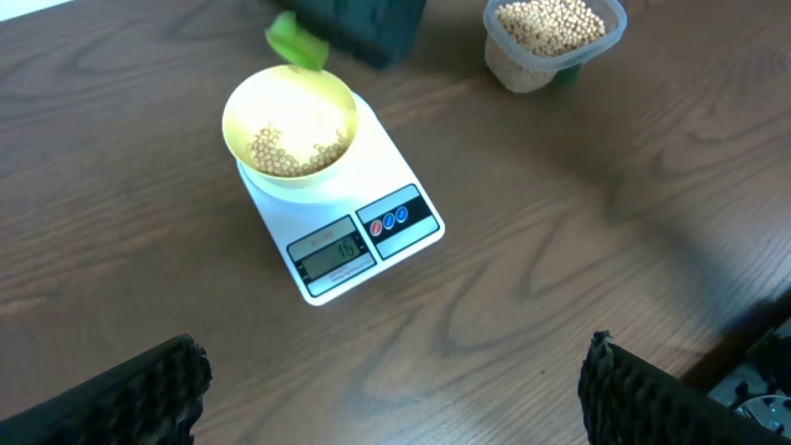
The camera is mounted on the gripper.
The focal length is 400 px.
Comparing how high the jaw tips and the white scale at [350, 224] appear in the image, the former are lower.
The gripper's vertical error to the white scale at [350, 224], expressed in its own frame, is 9.8cm down.
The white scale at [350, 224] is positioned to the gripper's left.
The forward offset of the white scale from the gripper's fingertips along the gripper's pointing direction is 27.3cm.
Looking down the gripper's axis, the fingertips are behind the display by 25.5cm.
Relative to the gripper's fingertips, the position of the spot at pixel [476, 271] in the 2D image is higher.
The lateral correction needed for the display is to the left.
